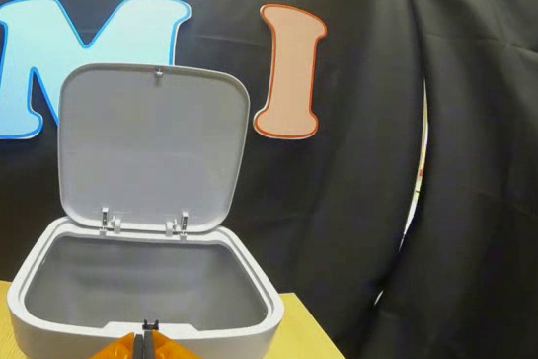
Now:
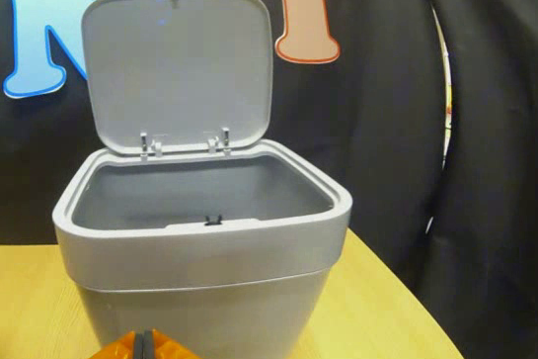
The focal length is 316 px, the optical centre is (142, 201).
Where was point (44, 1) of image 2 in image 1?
[36, 40]
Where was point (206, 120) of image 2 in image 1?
[168, 202]
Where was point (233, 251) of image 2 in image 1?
hidden
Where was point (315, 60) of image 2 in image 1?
[290, 136]
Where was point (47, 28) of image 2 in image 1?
[33, 70]
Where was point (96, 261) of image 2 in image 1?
[41, 345]
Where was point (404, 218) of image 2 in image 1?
[353, 290]
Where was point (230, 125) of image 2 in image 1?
[190, 210]
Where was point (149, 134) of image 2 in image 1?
[110, 210]
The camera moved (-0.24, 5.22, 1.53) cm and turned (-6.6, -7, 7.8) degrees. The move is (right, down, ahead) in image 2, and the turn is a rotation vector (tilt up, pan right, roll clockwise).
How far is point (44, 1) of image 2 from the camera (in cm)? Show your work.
In image 1: (36, 40)
Lens distortion: too large to triangulate
Estimated depth ≈ 41.3 cm
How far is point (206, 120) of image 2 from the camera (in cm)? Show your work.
In image 1: (168, 202)
Lens distortion: too large to triangulate
Estimated depth ≈ 32.0 cm
